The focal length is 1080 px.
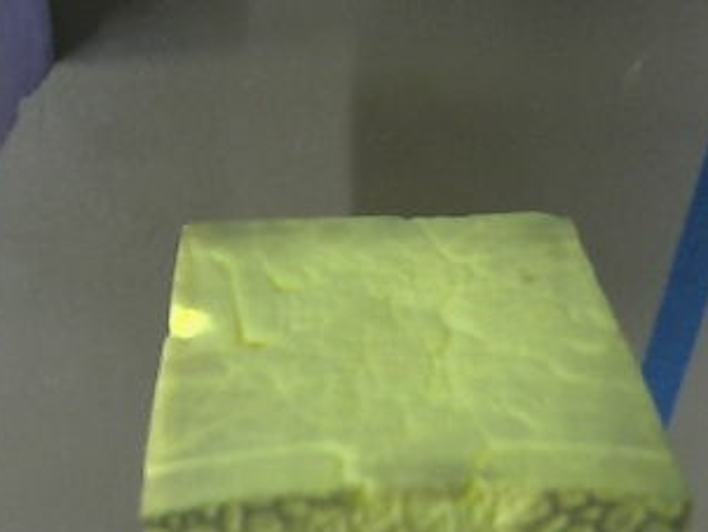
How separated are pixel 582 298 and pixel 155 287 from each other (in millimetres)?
103

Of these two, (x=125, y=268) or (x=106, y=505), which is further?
(x=106, y=505)

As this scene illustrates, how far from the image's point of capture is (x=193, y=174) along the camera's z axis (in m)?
0.209

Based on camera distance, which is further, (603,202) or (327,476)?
(603,202)

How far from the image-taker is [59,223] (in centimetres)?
21.2

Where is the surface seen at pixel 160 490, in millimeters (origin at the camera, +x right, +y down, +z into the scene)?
(-21, 25, 120)

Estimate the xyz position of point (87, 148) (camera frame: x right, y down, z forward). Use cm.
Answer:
(-5.1, -2.2, 20.5)

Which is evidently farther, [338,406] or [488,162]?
[488,162]

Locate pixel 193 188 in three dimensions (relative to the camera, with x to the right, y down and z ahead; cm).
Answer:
(-3.1, -1.5, 21.0)

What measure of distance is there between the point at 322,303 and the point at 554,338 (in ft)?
0.098

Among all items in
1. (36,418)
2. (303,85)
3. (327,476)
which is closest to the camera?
(327,476)

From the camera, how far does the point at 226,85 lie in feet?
0.659

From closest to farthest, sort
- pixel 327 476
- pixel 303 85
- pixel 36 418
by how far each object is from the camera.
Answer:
pixel 327 476 < pixel 303 85 < pixel 36 418

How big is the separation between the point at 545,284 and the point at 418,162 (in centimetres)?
6.8

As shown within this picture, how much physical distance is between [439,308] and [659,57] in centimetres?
8.9

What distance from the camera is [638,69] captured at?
0.671 feet

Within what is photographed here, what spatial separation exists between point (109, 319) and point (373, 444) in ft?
0.374

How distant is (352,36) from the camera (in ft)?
0.649

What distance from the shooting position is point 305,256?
151 millimetres

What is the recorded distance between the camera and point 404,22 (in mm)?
197

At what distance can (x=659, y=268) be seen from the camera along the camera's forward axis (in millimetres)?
226

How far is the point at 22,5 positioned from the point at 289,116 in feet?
0.182

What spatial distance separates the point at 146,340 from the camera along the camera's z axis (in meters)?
0.226
